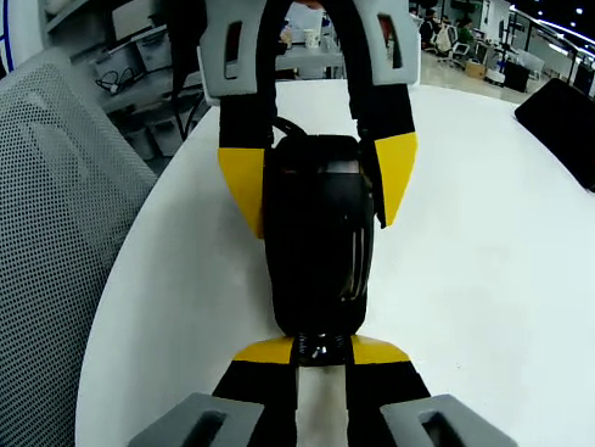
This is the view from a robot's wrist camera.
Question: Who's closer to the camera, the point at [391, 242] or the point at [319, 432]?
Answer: The point at [319, 432].

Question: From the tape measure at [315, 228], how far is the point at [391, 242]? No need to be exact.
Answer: 99 mm.

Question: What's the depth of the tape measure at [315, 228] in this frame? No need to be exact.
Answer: 91 mm.

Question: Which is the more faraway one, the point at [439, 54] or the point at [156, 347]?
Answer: The point at [439, 54].

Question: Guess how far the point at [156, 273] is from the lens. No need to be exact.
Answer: 166 mm.

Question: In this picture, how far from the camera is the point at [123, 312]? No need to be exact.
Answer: 144 mm.

